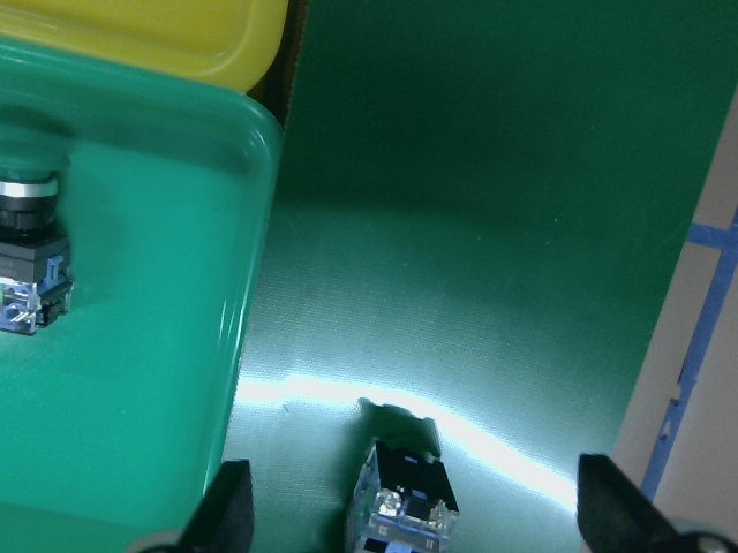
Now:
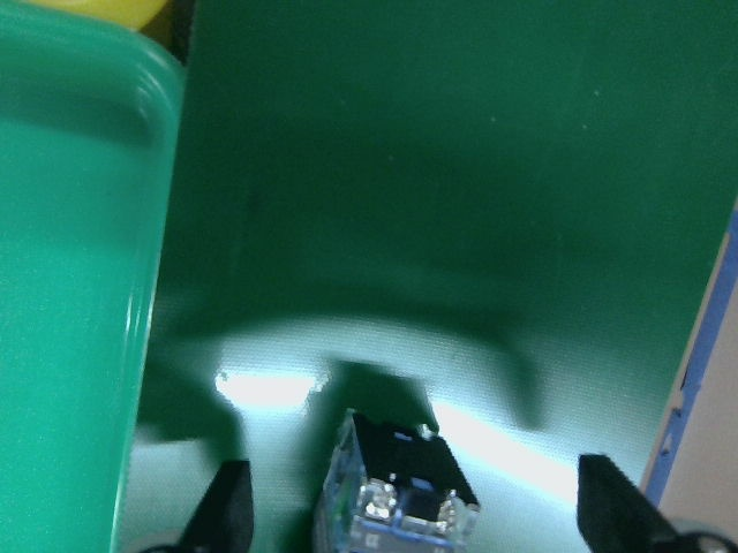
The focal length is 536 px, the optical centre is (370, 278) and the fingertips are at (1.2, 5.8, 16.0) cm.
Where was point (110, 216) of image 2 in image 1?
[215, 227]
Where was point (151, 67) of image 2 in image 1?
[255, 121]
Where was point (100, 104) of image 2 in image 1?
[214, 144]
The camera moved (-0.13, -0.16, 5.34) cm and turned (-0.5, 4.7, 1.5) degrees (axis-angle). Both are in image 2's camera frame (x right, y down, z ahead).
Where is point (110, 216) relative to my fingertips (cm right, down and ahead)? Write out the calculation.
Match in image 1: (215, 227)
Lens distortion: small
Corrected for the turn = (215, 227) rotated by (0.5, -4.7, -1.5) degrees = (165, 226)
Parallax in x = 165 − 110 = 55 px
Pixels from centre = 165 − 370 = -205 px
Depth = (focal length × move right − pixels from centre × move ahead) / parallax = (536 × (-0.13) − (-205) × 5.34) / 55 = (-69.68 − (-1094.7)) / 55 = 1025.02 / 55 = 18.6 cm
Right of the camera = (x − centre x) × depth / focal length = (110 − 370) × 18.6 / 536 = -9.0 cm
Down from the camera = (y − centre y) × depth / focal length = (216 − 278) × 18.6 / 536 = -2.2 cm
Offset = (right, down, depth) − fingertips = (-9.0, -2.2, 18.6) − (1.2, 5.8, 16.0) = (-10.2, -8.0, 2.6) cm
Would the fingertips close on that exact spot? no
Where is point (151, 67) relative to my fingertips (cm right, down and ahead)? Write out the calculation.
Match in image 1: (255, 121)
Lens distortion: small
Corrected for the turn = (255, 121) rotated by (0.5, -4.7, -1.5) degrees = (203, 116)
Parallax in x = 203 − 151 = 52 px
Pixels from centre = 203 − 370 = -167 px
Depth = (focal length × move right − pixels from centre × move ahead) / parallax = (536 × (-0.13) − (-167) × 5.34) / 52 = (-69.68 − (-891.78)) / 52 = 822.1 / 52 = 15.8 cm
Right of the camera = (x − centre x) × depth / focal length = (151 − 370) × 15.8 / 536 = -6.5 cm
Down from the camera = (y − centre y) × depth / focal length = (67 − 278) × 15.8 / 536 = -6.2 cm
Offset = (right, down, depth) − fingertips = (-6.5, -6.2, 15.8) − (1.2, 5.8, 16.0) = (-7.7, -12.0, -0.2) cm
Would the fingertips close on that exact spot? no
